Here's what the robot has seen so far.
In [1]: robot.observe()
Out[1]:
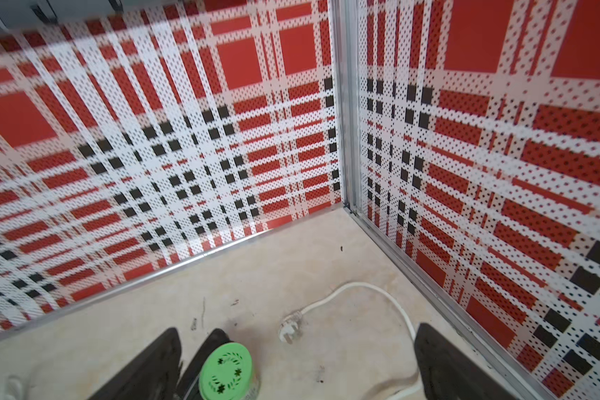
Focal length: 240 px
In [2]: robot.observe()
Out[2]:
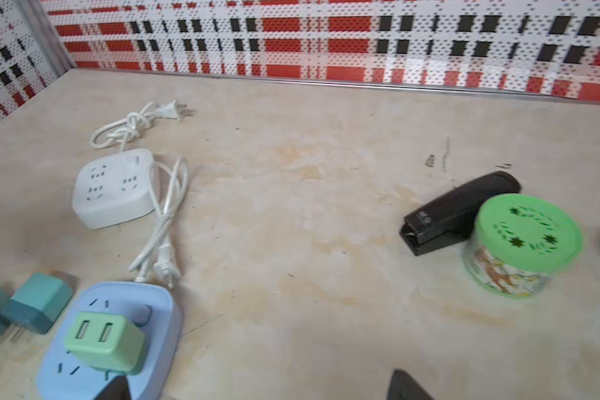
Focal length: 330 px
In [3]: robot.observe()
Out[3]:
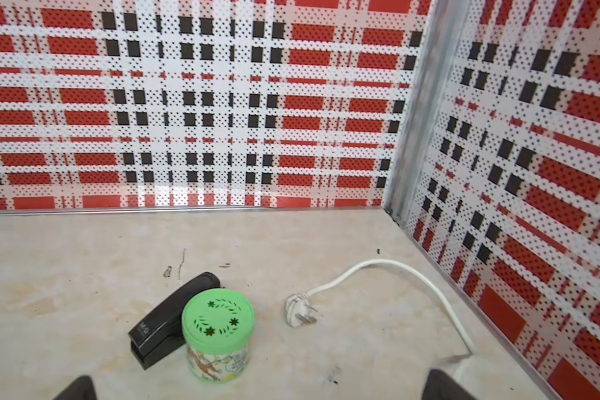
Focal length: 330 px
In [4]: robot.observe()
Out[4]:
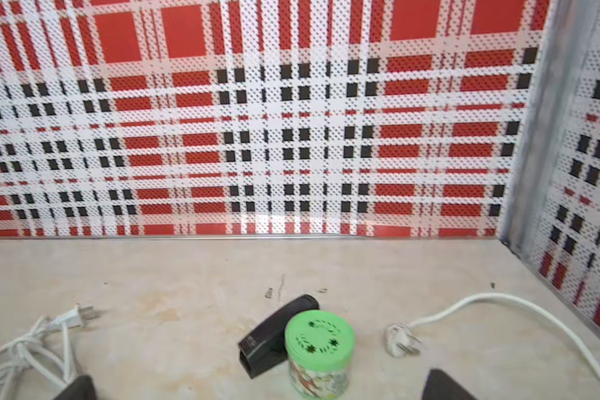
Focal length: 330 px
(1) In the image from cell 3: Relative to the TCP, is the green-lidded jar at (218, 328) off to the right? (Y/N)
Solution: N.
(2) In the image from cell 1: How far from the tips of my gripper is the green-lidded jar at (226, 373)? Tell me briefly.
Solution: The fingertips are 26.9 centimeters from the green-lidded jar at (226, 373).
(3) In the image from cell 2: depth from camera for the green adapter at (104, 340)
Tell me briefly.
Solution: Its depth is about 22.2 centimeters.
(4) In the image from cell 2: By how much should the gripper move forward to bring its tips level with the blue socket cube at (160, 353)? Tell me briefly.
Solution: The blue socket cube at (160, 353) is 12.3 centimeters ahead.
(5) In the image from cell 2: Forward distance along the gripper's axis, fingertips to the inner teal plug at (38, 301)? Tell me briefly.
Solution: Around 17.9 centimeters to go.
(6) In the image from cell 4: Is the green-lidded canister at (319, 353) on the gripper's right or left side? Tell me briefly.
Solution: Right, I think.
